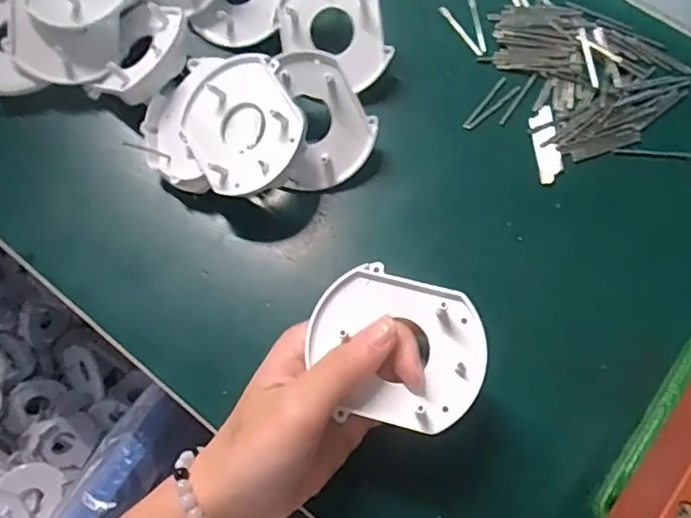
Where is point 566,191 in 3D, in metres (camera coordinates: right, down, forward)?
(0.120, -0.036, 0.315)

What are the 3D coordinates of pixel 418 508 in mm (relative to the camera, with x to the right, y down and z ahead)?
(33, 112, 261)

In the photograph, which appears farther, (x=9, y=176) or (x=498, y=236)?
(x=9, y=176)

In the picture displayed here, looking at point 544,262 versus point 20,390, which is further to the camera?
point 20,390

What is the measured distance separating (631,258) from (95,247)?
283 mm

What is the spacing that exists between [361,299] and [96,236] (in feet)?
0.529

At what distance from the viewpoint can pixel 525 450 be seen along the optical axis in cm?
27.2

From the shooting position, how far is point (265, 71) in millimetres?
287

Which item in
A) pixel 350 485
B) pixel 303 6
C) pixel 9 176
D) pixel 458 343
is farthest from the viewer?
pixel 9 176

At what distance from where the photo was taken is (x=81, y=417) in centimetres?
64.8

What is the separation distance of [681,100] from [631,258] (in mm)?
107

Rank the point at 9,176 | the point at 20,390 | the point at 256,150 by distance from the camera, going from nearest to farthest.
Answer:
the point at 256,150 → the point at 9,176 → the point at 20,390

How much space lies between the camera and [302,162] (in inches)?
12.38

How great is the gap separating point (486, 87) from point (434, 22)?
0.054 meters

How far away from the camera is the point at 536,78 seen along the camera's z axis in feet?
1.108

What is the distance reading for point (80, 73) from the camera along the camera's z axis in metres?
0.329

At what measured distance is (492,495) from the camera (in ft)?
0.870

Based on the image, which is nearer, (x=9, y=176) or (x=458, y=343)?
(x=458, y=343)

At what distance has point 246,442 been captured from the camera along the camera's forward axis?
0.215 metres

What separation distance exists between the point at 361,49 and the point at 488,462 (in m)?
0.227

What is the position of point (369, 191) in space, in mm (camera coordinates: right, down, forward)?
(13, -37, 317)

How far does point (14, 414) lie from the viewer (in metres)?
0.644
